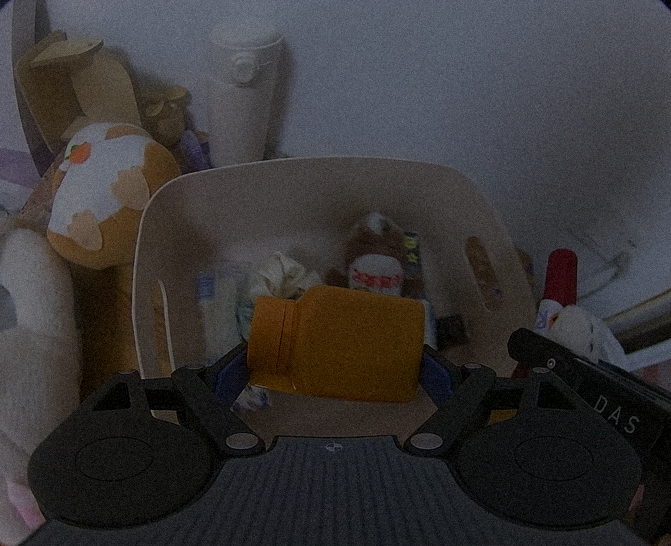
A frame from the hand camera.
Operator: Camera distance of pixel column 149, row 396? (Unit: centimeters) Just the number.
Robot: 7.2
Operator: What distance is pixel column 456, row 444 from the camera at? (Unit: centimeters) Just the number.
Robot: 5.4
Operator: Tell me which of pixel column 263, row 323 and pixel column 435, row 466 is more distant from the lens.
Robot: pixel column 263, row 323
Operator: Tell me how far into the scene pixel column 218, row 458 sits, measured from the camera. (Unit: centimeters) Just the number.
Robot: 5.1
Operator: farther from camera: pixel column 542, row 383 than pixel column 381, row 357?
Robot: nope
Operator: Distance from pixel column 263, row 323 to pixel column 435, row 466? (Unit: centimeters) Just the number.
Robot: 9.6
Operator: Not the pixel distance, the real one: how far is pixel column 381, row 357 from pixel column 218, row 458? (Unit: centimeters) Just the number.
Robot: 8.3
